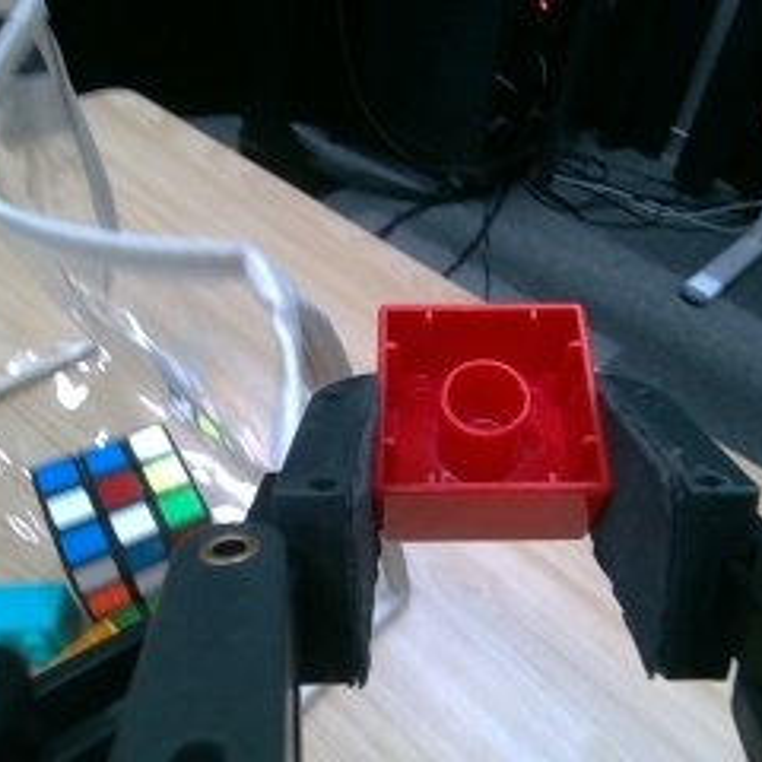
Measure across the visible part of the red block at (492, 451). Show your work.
Actual size ≈ 3.3 cm
Edge pixels: (492, 306), (492, 538)
Size in pixels = 538 − 306 = 232 px
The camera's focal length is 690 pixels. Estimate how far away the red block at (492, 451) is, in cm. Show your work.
Depth = focal length × actual size / size in pixels = 690 × 3.3 / 232 = 9.8 cm
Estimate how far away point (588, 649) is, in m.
0.32
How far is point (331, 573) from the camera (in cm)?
7.2
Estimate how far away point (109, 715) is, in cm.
6.1
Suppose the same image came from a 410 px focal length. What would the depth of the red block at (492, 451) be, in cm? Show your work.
Depth = focal length × actual size / size in pixels = 410 × 3.3 / 232 = 5.8 cm
